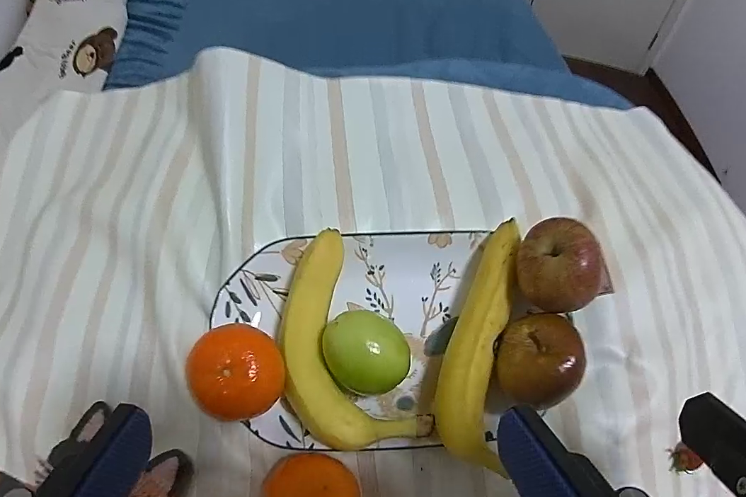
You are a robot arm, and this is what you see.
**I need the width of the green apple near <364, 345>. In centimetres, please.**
5.2 centimetres

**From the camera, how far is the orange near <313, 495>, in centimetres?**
24.8 centimetres

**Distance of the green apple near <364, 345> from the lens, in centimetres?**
27.2 centimetres

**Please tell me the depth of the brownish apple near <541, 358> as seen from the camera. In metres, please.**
0.244 metres

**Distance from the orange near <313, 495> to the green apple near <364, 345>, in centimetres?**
10.2 centimetres

